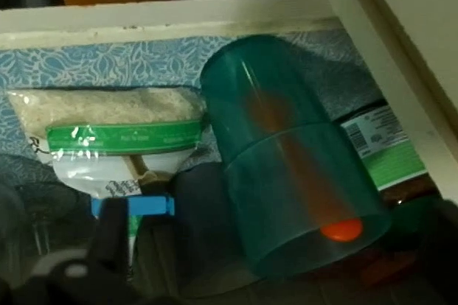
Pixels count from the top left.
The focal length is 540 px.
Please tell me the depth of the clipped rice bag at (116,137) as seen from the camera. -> 34.8 centimeters
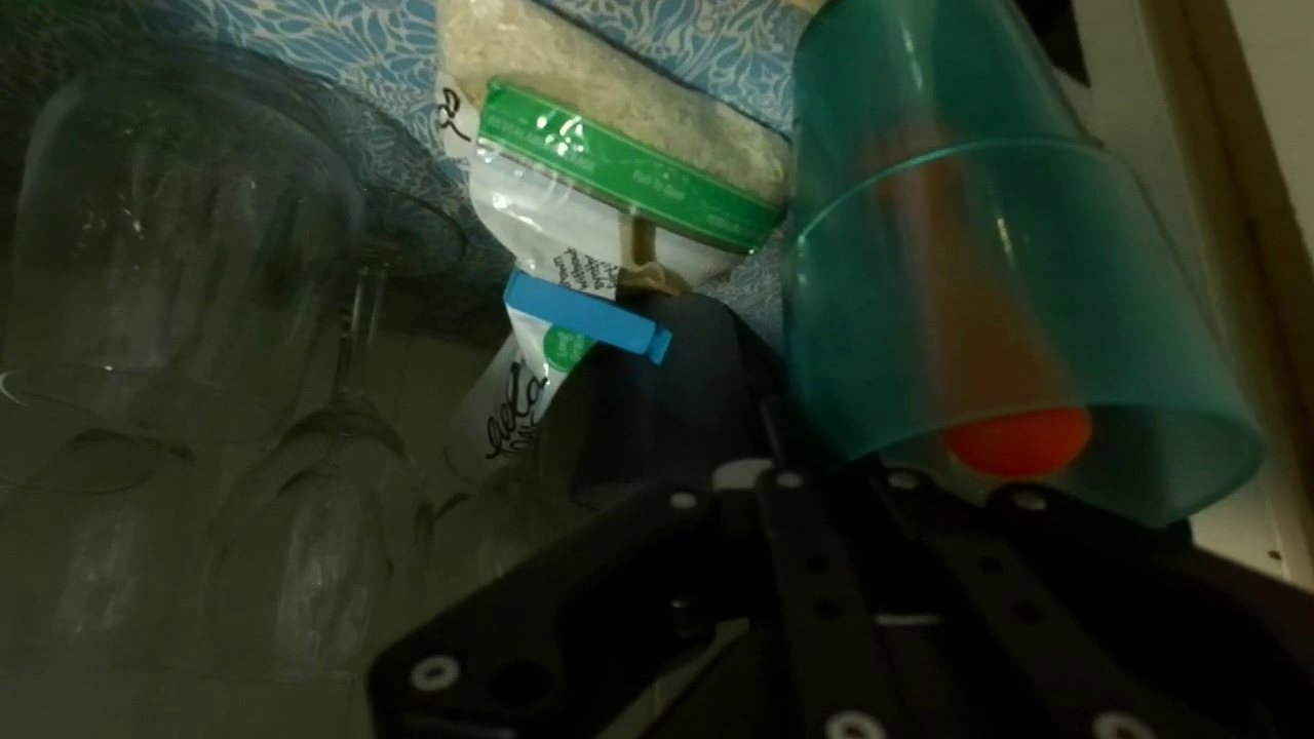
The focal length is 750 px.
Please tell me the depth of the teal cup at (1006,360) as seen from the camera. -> 12.6 centimeters
